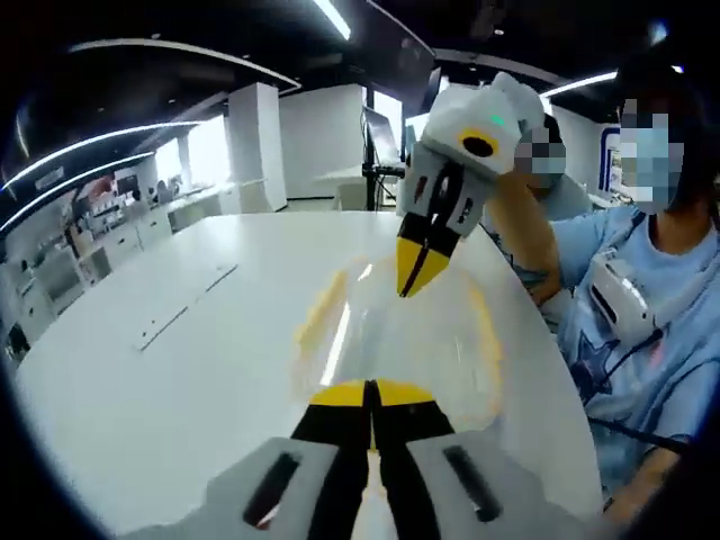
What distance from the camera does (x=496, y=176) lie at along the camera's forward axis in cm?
16.7

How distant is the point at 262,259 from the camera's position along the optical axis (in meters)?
0.49

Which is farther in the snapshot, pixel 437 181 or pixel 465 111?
pixel 437 181

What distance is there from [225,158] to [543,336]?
19.001 ft

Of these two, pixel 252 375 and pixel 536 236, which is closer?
pixel 252 375

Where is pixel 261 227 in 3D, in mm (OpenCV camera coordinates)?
(-349, -136, 733)

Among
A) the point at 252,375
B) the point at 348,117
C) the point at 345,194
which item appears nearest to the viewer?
the point at 252,375

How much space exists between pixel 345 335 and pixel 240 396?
0.14 m

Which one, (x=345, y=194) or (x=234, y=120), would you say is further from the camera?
(x=234, y=120)

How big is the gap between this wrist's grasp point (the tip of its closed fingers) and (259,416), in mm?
136

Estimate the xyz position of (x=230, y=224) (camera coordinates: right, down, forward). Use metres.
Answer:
(-0.552, -0.179, 0.841)

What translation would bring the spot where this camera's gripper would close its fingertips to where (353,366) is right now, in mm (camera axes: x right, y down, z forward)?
(-10, 51, 108)

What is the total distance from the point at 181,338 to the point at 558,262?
1.956 feet

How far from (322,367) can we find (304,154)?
5.24m

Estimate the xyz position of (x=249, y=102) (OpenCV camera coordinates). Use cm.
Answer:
(-217.3, -308.1, 321.9)

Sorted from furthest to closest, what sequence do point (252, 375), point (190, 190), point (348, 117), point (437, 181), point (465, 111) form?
point (190, 190) → point (348, 117) → point (252, 375) → point (437, 181) → point (465, 111)

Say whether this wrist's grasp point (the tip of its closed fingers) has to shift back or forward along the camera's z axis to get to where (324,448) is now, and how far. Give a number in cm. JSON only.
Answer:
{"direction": "back", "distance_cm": 7.2}

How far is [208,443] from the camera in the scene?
0.431ft

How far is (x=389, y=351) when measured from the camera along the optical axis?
25.1 cm

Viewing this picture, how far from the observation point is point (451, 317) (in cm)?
29.6

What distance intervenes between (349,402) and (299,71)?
5.24 m

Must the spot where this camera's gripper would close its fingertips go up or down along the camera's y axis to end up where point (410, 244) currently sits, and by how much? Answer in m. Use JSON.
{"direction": "up", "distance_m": 0.070}

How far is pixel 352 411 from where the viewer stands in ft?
0.25

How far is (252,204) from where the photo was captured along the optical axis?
4042 mm

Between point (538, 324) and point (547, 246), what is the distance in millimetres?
127

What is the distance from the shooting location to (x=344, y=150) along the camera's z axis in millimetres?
4444

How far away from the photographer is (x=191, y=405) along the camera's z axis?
165 millimetres
